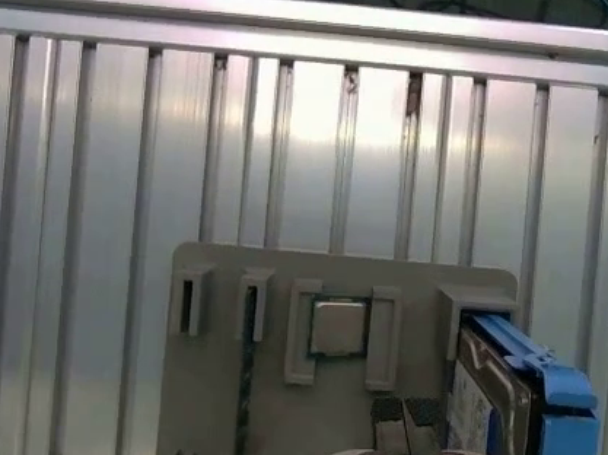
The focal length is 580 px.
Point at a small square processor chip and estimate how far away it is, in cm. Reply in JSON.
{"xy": [337, 328], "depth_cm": 33.6}
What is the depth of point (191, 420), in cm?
34.2
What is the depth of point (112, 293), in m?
0.348
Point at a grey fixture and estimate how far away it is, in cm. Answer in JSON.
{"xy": [217, 384], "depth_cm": 34.2}
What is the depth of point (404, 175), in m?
0.363
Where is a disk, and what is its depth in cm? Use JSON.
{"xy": [476, 403], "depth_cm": 26.8}
